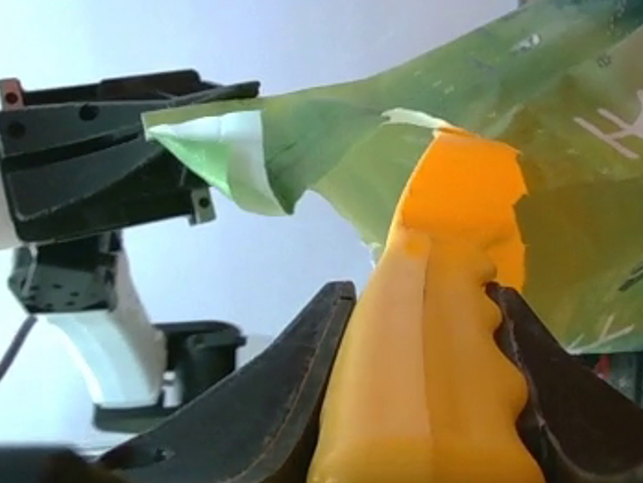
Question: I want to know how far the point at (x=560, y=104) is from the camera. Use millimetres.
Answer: Approximately 229 mm.

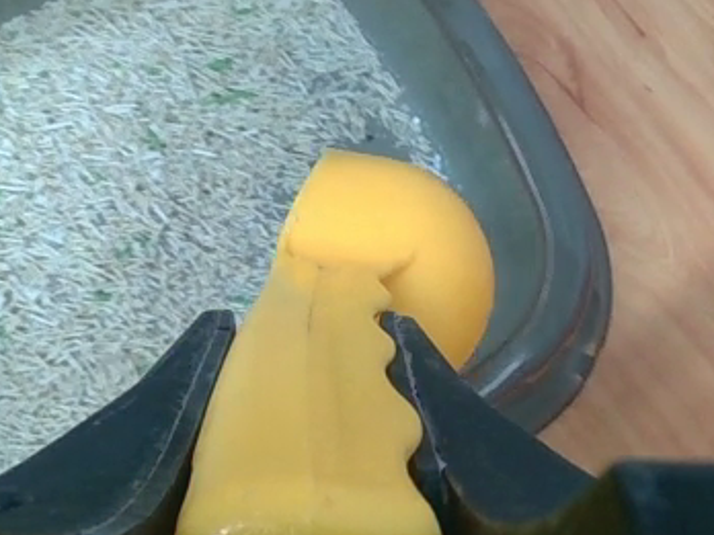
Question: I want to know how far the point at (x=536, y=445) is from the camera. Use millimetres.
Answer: Approximately 92 mm.

